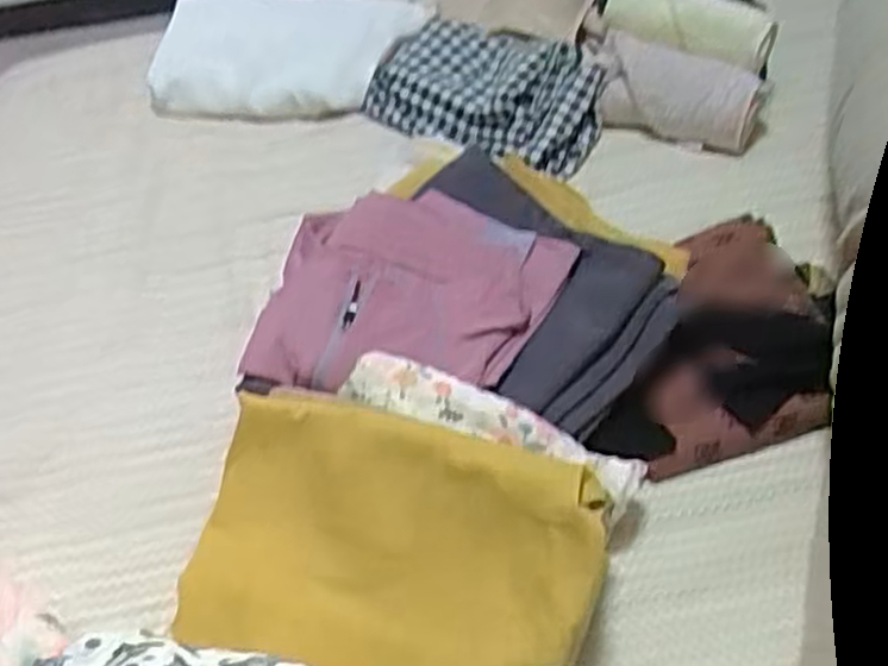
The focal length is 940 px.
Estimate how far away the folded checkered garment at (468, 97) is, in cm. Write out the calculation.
Endpoints: (376, 66), (602, 129)
Real span ≈ 24.2 cm
Span in pixels = √((602 - 376)² + (129 - 66)²) = 235 px
Distance from the camera = focal length × real span / span in pixels = 940 × 24.2 / 235 = 96.8 cm
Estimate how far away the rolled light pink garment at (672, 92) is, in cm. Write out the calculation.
Endpoints: (597, 55), (763, 105)
Real span ≈ 17.0 cm
Span in pixels = √((763 - 597)² + (105 - 55)²) = 173 px
Distance from the camera = focal length × real span / span in pixels = 940 × 17.0 / 173 = 92.4 cm
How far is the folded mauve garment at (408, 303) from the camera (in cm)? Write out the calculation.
Endpoints: (239, 373), (578, 248)
Real span ≈ 27.8 cm
Span in pixels = √((578 - 239)² + (373 - 248)²) = 361 px
Distance from the camera = focal length × real span / span in pixels = 940 × 27.8 / 361 = 72.4 cm
